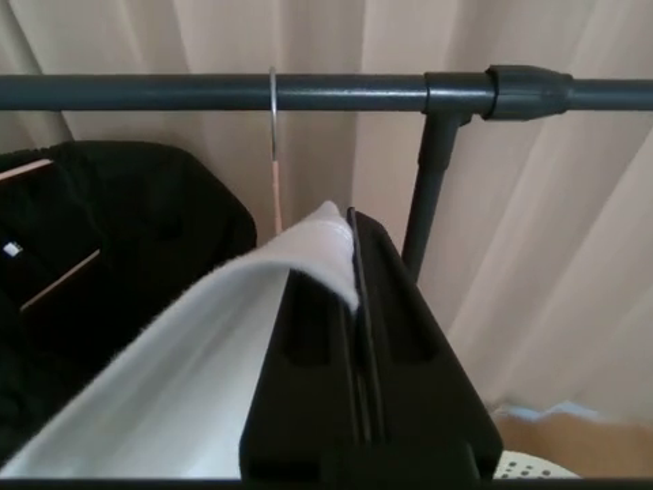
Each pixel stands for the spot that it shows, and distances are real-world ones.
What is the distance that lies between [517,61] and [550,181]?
0.706ft

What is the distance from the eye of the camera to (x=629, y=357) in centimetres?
107.6

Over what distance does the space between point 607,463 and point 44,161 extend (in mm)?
1567

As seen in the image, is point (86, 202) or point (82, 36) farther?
point (82, 36)

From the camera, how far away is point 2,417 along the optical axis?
0.400 metres

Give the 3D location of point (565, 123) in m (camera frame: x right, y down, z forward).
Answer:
(0.320, -0.163, 0.600)

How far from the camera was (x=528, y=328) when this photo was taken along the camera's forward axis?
985 mm

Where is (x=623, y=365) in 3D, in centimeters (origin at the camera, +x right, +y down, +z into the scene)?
(73.3, 29.7, 110.6)

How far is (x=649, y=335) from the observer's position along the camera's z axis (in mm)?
999

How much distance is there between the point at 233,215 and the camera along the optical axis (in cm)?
55.5

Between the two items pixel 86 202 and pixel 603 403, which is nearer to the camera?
pixel 86 202

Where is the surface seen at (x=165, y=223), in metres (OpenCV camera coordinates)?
(-0.178, -0.023, 0.481)

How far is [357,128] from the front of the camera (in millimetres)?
585

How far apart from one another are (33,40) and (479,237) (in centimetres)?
70.2

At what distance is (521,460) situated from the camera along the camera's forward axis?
960 mm

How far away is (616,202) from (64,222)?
0.766 metres

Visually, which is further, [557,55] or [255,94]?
[557,55]

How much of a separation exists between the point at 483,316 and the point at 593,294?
21.2 cm

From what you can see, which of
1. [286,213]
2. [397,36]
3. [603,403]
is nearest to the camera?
[397,36]

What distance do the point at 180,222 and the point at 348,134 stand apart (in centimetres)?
25.4

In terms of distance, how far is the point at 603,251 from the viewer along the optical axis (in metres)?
0.790

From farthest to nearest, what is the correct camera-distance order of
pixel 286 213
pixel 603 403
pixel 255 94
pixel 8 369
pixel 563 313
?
pixel 603 403, pixel 563 313, pixel 286 213, pixel 8 369, pixel 255 94

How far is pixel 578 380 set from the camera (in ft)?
3.849
